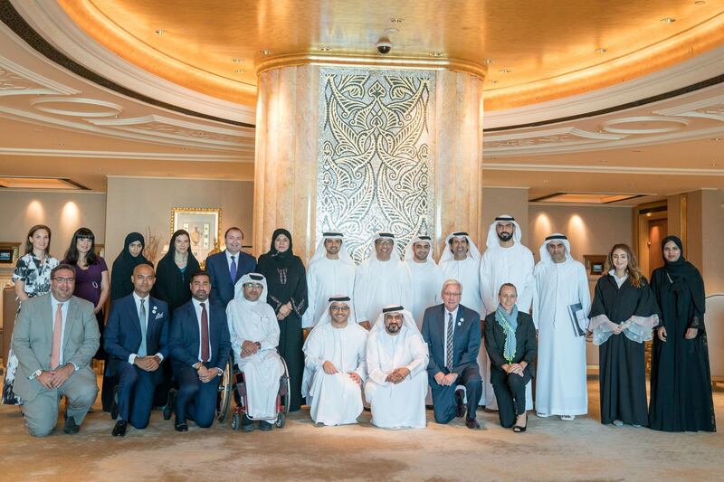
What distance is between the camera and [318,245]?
301 inches

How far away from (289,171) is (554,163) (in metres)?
6.59

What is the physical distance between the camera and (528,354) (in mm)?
6355

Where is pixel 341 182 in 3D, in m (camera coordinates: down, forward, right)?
(-0.57, 7.83, -0.20)

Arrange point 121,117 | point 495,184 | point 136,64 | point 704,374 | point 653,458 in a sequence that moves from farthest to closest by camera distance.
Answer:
point 495,184 → point 121,117 → point 136,64 → point 704,374 → point 653,458

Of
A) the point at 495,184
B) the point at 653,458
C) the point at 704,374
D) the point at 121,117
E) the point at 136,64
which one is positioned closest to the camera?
the point at 653,458

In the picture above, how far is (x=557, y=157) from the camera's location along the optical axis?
12.6 metres

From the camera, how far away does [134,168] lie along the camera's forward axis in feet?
46.2

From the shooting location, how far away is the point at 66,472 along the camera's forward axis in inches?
184

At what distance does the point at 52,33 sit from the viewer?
20.6 feet

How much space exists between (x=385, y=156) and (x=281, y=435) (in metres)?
3.16

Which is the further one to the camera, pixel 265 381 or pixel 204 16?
pixel 204 16

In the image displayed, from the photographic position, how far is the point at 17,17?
5.74m

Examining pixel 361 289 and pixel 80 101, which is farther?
pixel 80 101

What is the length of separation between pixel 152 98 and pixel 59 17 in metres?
2.71

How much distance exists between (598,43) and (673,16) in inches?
38.5

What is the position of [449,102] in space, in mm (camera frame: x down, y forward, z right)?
(-1379, 8000, 870)

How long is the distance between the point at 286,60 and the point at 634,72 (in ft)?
11.8

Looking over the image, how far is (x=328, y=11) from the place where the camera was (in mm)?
6801

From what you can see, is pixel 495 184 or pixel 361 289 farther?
pixel 495 184

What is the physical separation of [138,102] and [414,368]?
4.69 metres

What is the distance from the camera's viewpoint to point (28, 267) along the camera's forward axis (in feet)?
21.2

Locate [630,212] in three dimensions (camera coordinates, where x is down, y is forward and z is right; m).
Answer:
(-0.66, 19.00, 6.35)
